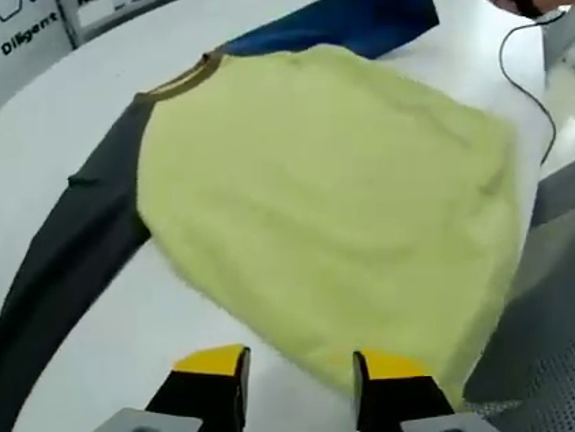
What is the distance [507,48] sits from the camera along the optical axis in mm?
445

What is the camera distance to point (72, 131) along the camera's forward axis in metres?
0.310

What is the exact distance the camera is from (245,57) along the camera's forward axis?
34.9 centimetres

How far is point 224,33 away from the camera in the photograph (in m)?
0.455

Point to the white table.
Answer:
(29, 127)

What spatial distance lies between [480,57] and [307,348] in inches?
21.55

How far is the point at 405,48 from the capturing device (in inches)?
14.88

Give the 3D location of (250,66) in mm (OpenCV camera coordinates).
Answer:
(-49, -193, 335)

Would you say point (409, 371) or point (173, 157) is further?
point (173, 157)

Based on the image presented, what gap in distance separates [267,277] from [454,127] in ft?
0.780

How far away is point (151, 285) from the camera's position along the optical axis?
0.576ft

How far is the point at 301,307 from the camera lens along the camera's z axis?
0.162 m

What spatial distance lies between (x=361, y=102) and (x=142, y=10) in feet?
8.032

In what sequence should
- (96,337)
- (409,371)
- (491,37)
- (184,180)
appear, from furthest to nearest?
1. (491,37)
2. (184,180)
3. (96,337)
4. (409,371)

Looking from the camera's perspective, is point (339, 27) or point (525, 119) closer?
point (525, 119)

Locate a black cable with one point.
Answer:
(508, 78)

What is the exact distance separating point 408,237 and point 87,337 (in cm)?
23.4

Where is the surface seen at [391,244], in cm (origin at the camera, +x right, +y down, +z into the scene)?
(6.9, 1.9, 18.2)

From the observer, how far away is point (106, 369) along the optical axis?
0.141 m
